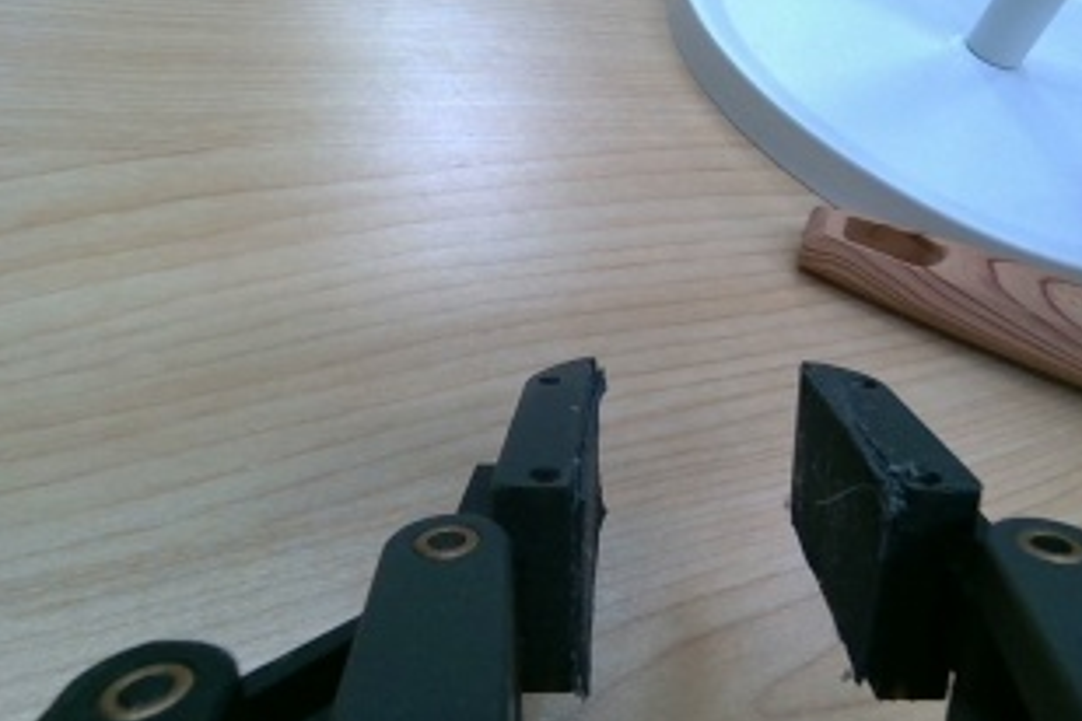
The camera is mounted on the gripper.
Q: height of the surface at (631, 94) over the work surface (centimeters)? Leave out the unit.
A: 0.0
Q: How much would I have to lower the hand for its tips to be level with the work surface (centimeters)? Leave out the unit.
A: 1.6
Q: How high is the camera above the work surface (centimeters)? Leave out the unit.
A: 10.8
